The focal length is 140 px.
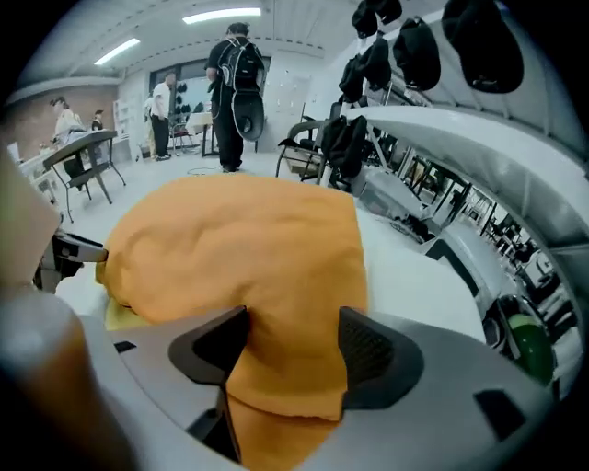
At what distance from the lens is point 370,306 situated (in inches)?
6.80

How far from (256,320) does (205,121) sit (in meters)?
2.546

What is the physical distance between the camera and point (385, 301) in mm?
170

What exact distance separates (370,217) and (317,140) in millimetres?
844

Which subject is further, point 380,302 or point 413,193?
point 413,193

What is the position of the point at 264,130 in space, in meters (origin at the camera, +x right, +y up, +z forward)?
(-0.576, 2.359, 2.500)

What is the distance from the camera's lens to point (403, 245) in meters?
0.521

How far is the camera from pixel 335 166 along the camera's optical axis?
53.8cm

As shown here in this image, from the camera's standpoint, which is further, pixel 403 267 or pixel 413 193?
pixel 413 193

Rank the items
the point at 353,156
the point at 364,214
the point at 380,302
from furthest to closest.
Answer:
the point at 364,214, the point at 353,156, the point at 380,302

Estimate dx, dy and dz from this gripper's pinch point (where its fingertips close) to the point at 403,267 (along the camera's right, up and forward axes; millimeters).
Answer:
(195, 7, 87)

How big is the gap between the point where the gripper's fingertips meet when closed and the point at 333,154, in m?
0.628

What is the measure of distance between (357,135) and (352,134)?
35 millimetres

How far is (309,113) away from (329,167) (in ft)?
9.606

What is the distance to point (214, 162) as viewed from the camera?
5.583 feet

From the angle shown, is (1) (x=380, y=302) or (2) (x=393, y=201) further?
(2) (x=393, y=201)

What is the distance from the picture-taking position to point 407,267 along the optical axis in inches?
7.51

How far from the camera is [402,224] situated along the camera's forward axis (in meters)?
0.614

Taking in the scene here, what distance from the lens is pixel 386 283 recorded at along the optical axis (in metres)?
0.189

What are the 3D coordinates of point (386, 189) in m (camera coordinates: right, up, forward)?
(0.489, 0.260, 0.604)

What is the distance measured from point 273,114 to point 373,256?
3.433 m

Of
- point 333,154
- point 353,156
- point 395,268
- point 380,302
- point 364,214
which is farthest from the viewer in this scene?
point 364,214

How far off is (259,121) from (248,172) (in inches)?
23.35

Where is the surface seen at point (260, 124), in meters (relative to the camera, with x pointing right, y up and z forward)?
(-0.282, 1.065, 1.050)

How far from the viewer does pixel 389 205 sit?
0.620m

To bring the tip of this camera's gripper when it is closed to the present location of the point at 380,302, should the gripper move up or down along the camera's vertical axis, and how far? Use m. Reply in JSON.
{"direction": "down", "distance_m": 0.038}
